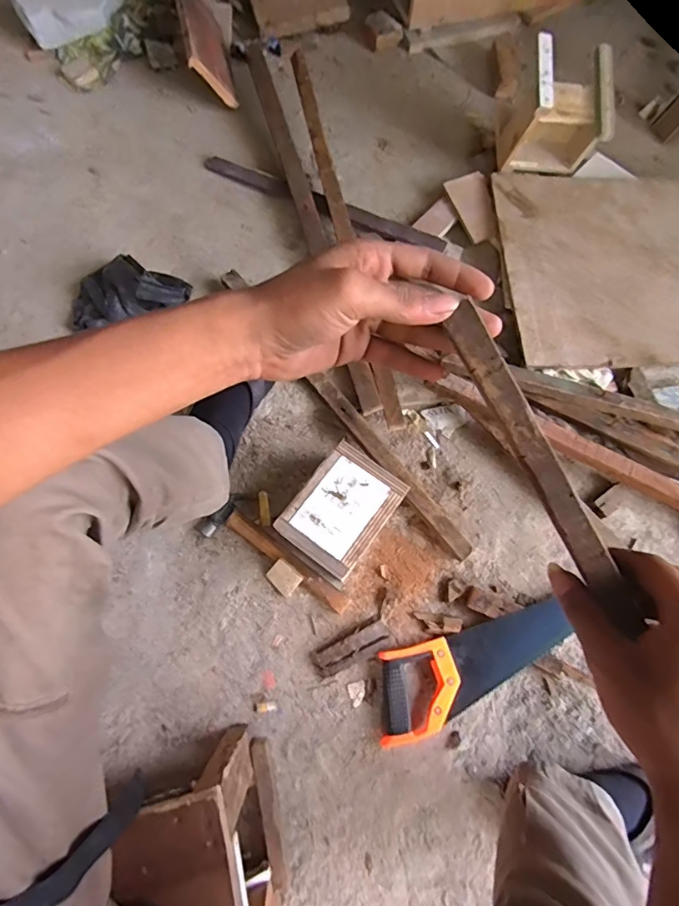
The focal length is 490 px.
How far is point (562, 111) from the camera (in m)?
0.774
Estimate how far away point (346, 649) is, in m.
0.705
